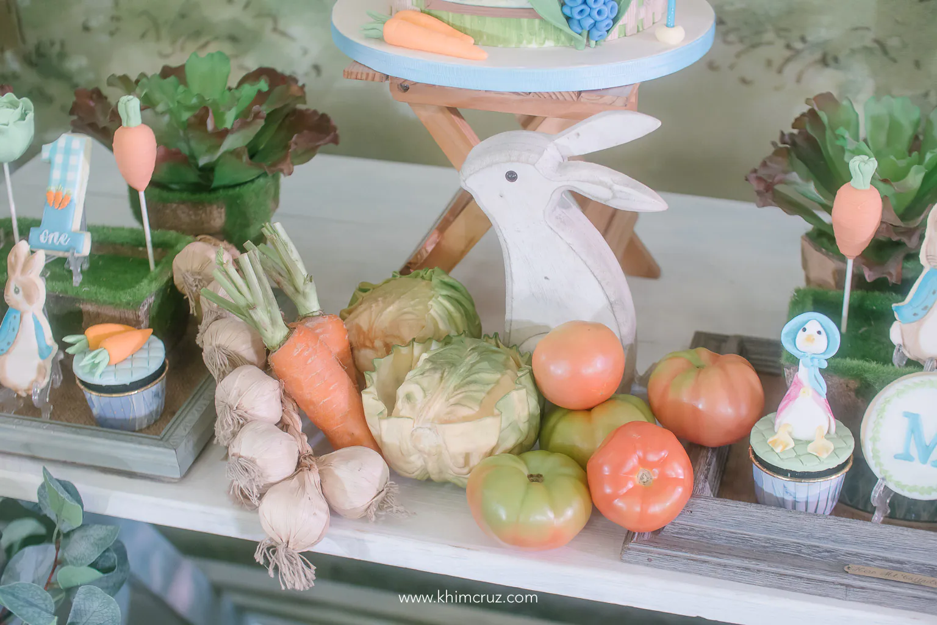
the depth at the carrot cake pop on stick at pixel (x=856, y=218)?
95.0cm

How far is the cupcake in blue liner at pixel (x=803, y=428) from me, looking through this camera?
93.5cm

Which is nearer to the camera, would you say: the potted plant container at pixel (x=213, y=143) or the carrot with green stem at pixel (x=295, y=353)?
the carrot with green stem

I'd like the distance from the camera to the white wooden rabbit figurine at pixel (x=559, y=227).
103.0cm

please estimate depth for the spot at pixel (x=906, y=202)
104.2cm

